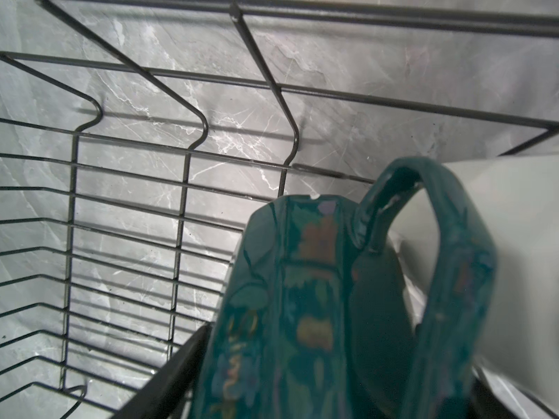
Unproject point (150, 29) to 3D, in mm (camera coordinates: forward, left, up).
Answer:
(218, 111, 148)

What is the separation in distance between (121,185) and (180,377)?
0.712 feet

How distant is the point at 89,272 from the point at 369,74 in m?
0.310

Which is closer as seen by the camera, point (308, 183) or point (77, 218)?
point (308, 183)

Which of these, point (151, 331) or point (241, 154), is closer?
point (241, 154)

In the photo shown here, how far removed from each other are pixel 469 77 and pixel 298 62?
0.129m

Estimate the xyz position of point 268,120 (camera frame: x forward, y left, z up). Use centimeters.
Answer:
(19.7, 0.8, 6.9)

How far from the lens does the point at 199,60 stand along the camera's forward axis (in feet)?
0.684

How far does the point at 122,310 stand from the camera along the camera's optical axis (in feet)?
0.838

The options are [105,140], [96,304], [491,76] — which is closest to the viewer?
[491,76]

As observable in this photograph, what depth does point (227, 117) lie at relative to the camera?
206mm

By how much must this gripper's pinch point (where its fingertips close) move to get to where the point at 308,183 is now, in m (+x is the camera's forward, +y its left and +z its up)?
(0.098, -0.013, 0.068)

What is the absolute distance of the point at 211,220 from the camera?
21.9cm

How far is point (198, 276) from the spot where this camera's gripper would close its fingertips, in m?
0.159

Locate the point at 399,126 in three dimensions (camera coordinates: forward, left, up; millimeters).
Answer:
(170, -94, 61)

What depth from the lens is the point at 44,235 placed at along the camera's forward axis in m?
0.269

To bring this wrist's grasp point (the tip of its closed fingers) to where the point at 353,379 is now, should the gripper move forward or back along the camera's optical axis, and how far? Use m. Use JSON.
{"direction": "back", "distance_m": 0.035}

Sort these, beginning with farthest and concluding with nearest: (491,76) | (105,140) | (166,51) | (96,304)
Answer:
1. (96,304)
2. (105,140)
3. (166,51)
4. (491,76)

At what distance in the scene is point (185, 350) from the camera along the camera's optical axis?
0.076m

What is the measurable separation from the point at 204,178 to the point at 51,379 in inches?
10.51

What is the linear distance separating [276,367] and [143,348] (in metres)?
0.248

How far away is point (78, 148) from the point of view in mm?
249

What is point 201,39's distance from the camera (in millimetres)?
206

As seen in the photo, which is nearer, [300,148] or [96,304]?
[300,148]

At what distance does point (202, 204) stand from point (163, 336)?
5.06 inches

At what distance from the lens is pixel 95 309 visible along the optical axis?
0.264 m

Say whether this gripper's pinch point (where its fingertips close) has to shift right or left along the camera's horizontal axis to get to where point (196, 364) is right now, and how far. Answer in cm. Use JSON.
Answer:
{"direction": "left", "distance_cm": 3.6}
